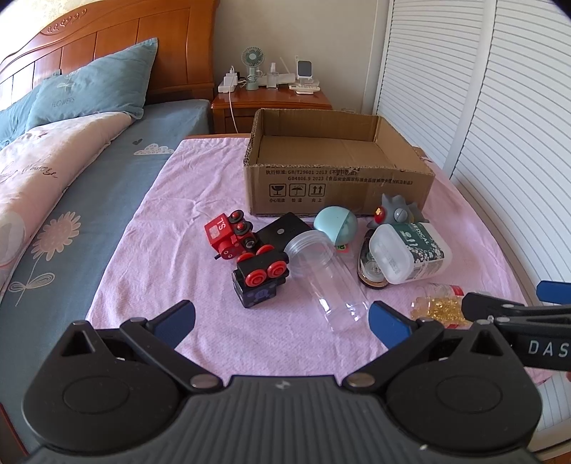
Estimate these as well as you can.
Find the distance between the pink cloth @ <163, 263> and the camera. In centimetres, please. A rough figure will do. around 29 centimetres
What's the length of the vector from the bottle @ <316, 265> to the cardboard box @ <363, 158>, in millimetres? around 288 millimetres
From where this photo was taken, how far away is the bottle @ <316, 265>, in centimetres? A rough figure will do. around 25 centimetres
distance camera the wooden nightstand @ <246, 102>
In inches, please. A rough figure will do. around 36 inches
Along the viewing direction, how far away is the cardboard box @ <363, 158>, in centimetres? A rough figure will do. around 45 centimetres
